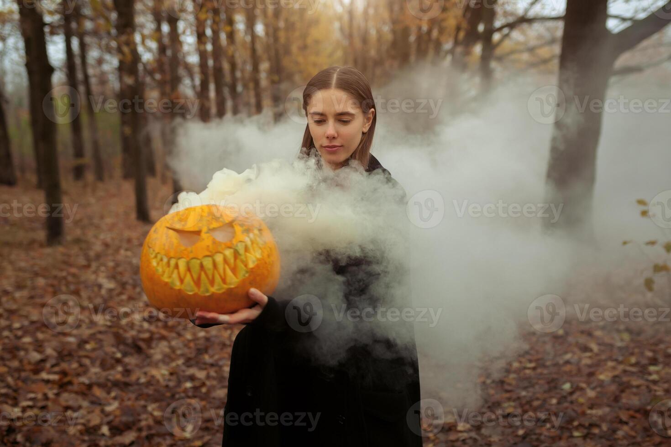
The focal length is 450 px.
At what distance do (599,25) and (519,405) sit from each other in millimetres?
6108

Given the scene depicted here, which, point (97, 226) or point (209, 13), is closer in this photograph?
point (209, 13)

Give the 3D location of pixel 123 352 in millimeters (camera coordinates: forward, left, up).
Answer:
(6164, 2943, -1792)

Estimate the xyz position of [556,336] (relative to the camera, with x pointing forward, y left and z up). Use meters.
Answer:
(6.20, -3.08, -1.58)

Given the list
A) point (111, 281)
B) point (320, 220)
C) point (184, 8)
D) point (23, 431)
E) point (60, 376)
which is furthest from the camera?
point (184, 8)

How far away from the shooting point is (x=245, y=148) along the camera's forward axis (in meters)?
5.57

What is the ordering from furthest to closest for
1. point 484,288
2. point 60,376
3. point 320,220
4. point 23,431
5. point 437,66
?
point 437,66, point 484,288, point 60,376, point 23,431, point 320,220

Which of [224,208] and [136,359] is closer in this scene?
[224,208]

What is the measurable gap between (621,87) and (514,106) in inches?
648

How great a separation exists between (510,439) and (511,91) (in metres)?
20.0

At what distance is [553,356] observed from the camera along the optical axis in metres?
5.77

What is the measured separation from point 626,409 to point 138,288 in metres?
7.98

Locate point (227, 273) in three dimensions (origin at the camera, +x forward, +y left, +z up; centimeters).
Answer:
(204, 50, -23)

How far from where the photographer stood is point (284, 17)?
25.3m

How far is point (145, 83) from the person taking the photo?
64.8 ft

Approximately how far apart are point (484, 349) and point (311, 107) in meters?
4.83

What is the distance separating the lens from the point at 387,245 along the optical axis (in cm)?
225

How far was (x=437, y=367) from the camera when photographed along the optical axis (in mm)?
5730

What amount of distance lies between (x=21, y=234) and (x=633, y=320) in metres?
13.8

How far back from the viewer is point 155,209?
58.4 ft

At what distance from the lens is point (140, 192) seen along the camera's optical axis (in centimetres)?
1354

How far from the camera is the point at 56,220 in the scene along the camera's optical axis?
10398 mm

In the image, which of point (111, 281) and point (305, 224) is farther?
point (111, 281)
